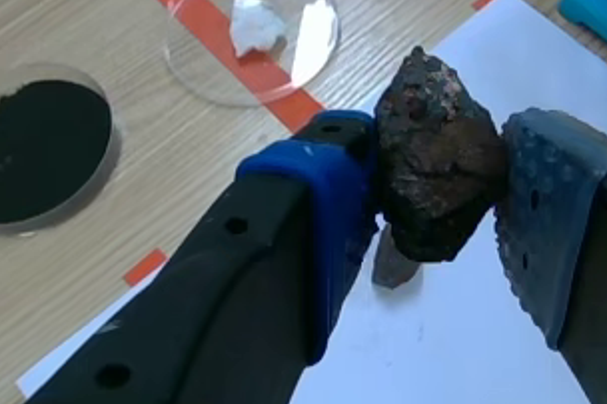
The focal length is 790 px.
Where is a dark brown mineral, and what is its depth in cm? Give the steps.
Position in the image: (436, 179)
Endpoints: (381, 156), (507, 152)
Size in the image = sqrt((507 - 381)^2 + (156 - 152)^2) = 126 px
Real size ≈ 2.3 cm
Depth = focal length * real size / size in the image = 790 * 2.3 / 126 = 14.4 cm
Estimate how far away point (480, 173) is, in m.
0.143
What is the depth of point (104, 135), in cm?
37.1
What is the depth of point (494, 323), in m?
0.321
